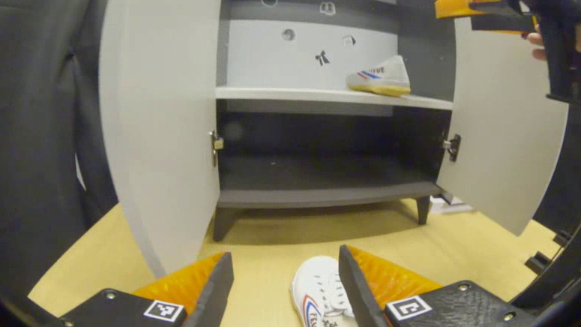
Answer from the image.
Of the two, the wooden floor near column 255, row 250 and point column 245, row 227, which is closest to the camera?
the wooden floor near column 255, row 250
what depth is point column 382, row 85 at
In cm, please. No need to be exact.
~37 cm
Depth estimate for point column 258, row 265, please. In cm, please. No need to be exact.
~39 cm
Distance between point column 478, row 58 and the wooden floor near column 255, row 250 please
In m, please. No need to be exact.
~0.59 m
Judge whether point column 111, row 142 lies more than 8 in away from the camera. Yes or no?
no
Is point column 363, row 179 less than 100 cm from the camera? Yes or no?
yes
